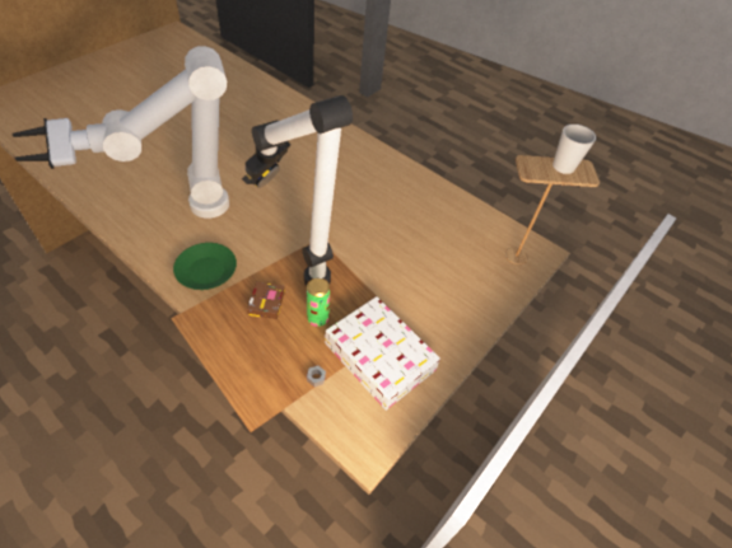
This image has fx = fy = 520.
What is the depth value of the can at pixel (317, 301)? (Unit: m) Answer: Around 1.18 meters.
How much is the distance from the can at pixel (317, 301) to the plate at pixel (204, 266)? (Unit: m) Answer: Around 0.37 meters.
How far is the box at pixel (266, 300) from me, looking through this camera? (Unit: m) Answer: Around 1.27 meters.
